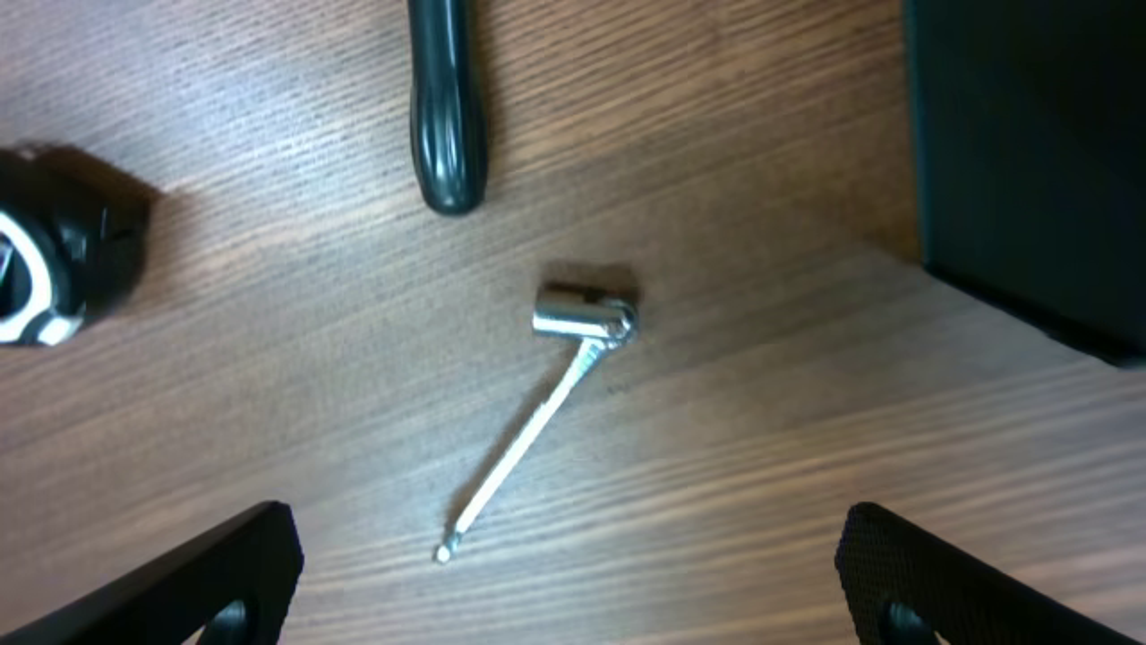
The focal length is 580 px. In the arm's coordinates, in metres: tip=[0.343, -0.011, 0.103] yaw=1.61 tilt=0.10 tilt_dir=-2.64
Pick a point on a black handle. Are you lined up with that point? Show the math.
Black handle: pixel (448, 115)
Spot straight below the gripper: (586, 320)
Offset right in the picture ≈ -0.040 m
Offset up in the picture ≈ 0.063 m
Picture right, in the arm's axes = (cos(yaw), sin(yaw)) = (cos(1.61), sin(1.61)) = (-0.039, 0.999)
Picture up, in the arm's axes = (-sin(yaw), cos(yaw)) = (-0.999, -0.039)
Move = offset right * picture right + offset up * picture up = -0.040 * (-0.039, 0.999) + 0.063 * (-0.999, -0.039) = (-0.061, -0.042) m
Goal = tip + move = (0.343, -0.011) + (-0.061, -0.042) = (0.282, -0.053) m
Distance to move = sqrt((-0.061)^2 + (-0.042)^2) = 0.074 m
Lined up (within 0.02 m)? 0.074 >= 0.02, so no
